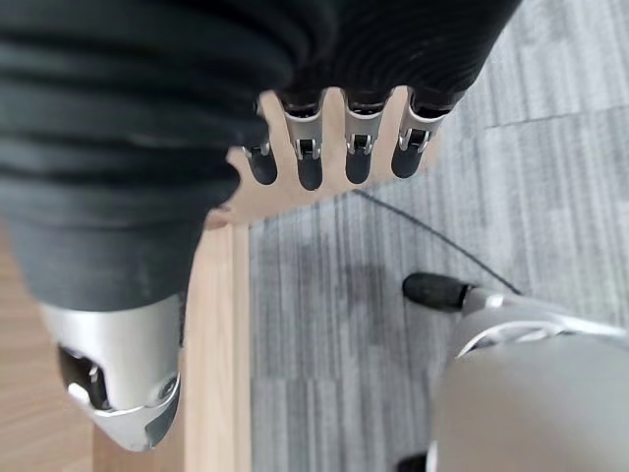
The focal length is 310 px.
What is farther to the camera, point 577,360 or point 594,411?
point 577,360

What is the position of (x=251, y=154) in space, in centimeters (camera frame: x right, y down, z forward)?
(-2.3, -4.6, 14.8)

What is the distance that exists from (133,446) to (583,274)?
683 mm

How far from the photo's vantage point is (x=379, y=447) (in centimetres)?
58.2

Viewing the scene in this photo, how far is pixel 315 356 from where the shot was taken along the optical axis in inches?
25.06

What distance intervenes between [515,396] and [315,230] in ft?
1.804

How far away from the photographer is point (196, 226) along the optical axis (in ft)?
0.217

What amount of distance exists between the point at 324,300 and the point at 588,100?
0.604 metres

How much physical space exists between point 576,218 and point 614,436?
596 mm

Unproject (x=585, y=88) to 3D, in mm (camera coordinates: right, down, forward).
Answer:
(519, -294, 552)

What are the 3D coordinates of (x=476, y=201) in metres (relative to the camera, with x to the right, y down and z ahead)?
(0.333, -0.095, 0.583)

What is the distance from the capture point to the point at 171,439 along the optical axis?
63.3cm

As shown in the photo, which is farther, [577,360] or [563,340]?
[563,340]

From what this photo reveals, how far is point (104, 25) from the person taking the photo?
37 mm

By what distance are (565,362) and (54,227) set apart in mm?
196

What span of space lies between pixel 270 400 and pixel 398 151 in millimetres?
623

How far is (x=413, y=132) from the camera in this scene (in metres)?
0.138

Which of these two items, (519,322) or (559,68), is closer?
(519,322)

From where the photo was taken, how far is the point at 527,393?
0.129m

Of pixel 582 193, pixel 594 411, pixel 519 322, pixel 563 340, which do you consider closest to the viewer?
pixel 594 411

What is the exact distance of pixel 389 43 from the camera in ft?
0.214

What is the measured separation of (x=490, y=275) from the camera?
56.3 cm

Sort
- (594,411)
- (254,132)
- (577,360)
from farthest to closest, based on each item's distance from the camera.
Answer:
1. (577,360)
2. (594,411)
3. (254,132)
